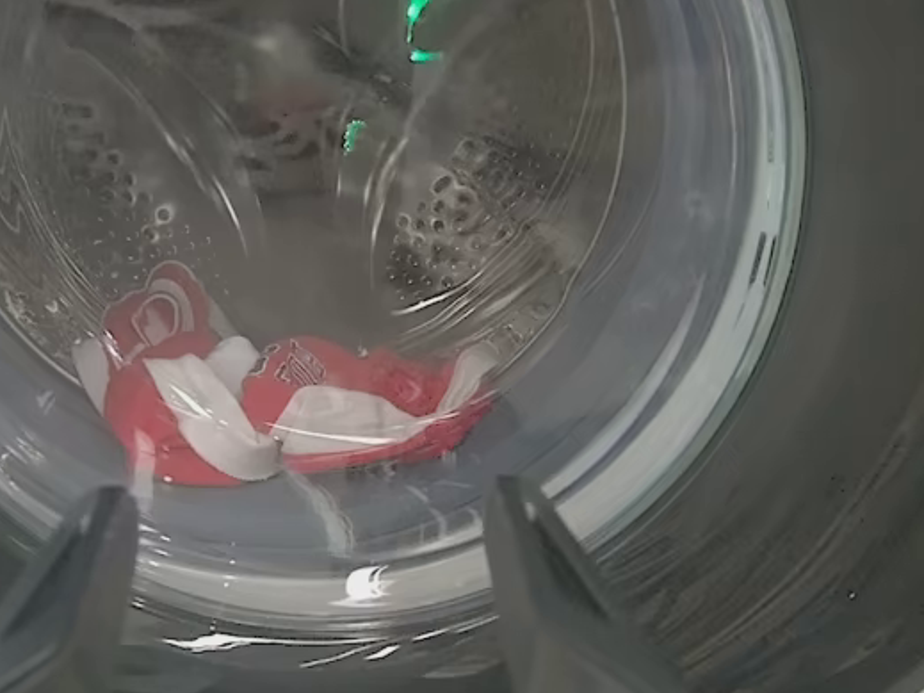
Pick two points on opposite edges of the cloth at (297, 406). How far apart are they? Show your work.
True size ≈ 17.8 cm
Opposite edges: (76, 347), (455, 449)
Apparent size = √((455 − 76)² + (449 − 347)²) = 392 px
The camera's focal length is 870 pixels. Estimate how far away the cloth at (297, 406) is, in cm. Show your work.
Depth = focal length × true size ÷ apparent size = 870 × 17.8 ÷ 392 = 39.5 cm
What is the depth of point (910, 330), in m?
0.272
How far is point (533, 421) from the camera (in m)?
0.371
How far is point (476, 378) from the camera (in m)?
0.390
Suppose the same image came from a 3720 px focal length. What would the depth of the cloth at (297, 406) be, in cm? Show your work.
Depth = focal length × true size ÷ apparent size = 3720 × 17.8 ÷ 392 = 168.9 cm
